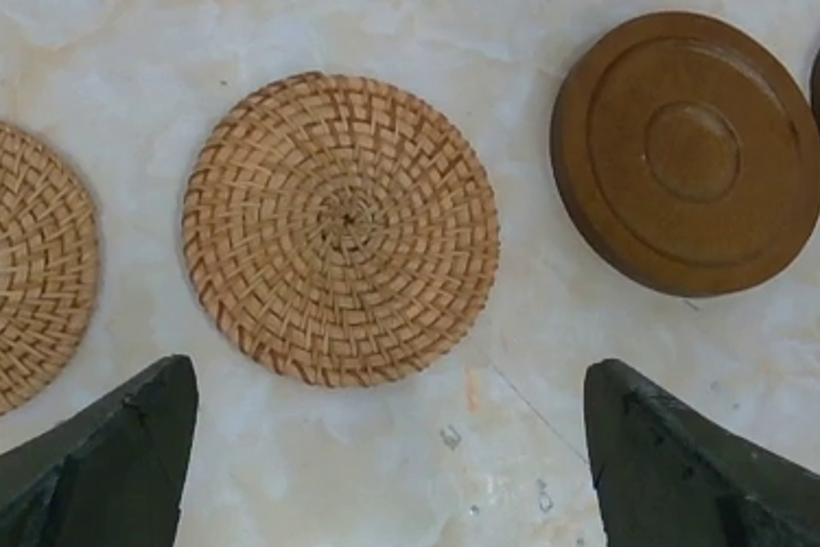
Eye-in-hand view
Operator: Find the true width of the wooden coaster near (x=683, y=134). In cm, please. Digits only.
Robot: 10.8
